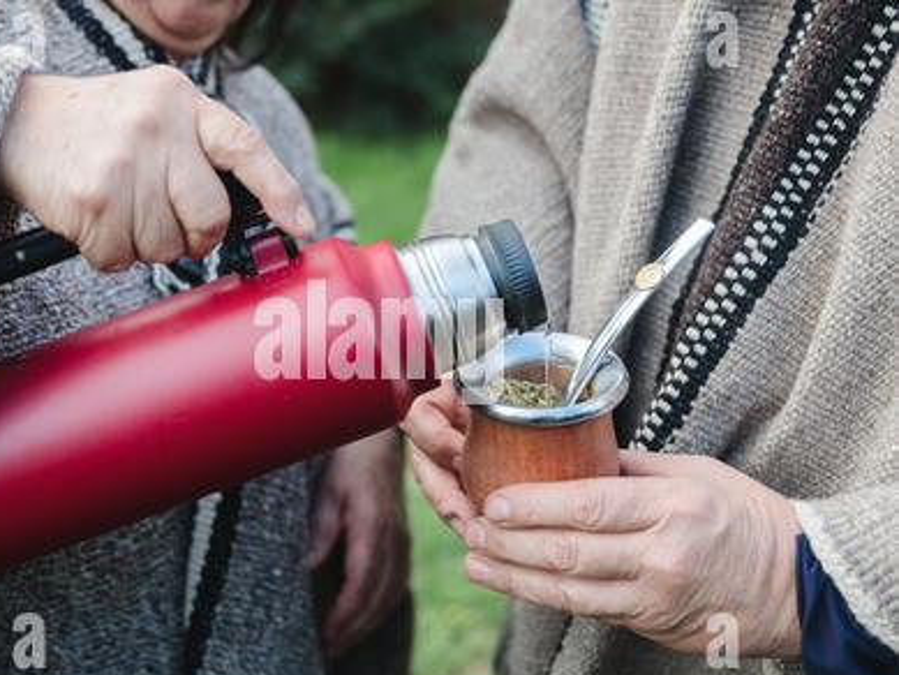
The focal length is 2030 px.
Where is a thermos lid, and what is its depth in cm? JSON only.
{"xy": [514, 276], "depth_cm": 89.7}
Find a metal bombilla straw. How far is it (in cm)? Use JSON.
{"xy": [634, 306], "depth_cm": 93.1}
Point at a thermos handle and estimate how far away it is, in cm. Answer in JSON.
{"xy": [61, 250], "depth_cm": 90.7}
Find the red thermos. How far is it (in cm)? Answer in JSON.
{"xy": [174, 403], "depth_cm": 90.1}
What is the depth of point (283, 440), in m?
0.918
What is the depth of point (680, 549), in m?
0.944
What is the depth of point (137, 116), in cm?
87.8
